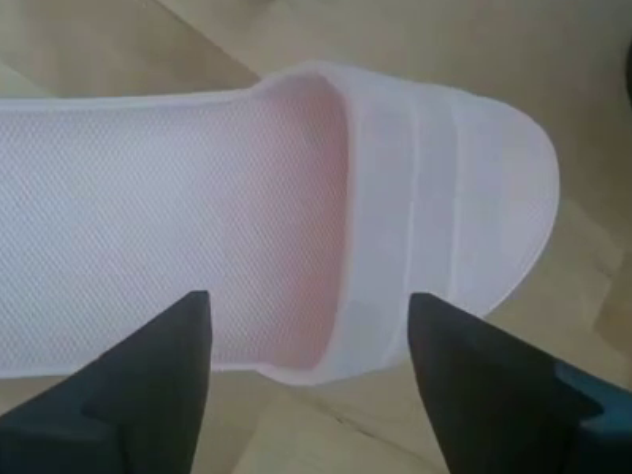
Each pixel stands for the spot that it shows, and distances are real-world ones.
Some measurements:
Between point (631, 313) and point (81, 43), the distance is 280 mm.
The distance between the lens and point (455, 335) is 92 mm.
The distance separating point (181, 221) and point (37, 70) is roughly 69 mm.
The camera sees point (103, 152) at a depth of 143 mm.
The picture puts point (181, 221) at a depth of 152 mm.
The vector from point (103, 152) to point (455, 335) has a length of 107 mm.
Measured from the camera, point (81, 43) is 163 mm away.
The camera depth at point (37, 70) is 158 mm.
